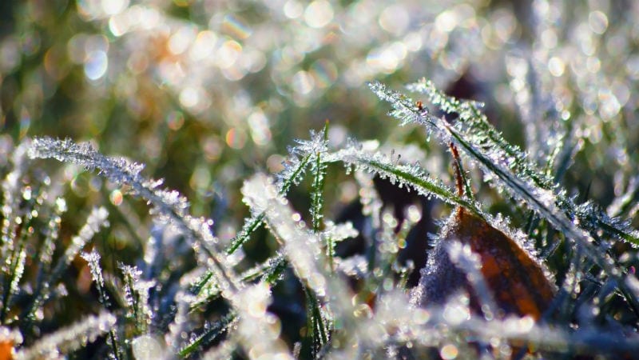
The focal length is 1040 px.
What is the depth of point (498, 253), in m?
0.167
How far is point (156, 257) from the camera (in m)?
0.202
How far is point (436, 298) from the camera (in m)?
0.164
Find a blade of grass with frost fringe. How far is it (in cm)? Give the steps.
Position in the image: (316, 223)
Edge pixels: (316, 354), (326, 122)
Span in pixels = sqrt((326 - 316)**2 + (354 - 122)**2) = 232 px
Real span ~ 3.8 cm
Distance = focal length * real span / span in pixels = 1040 * 3.8 / 232 = 17.0 cm
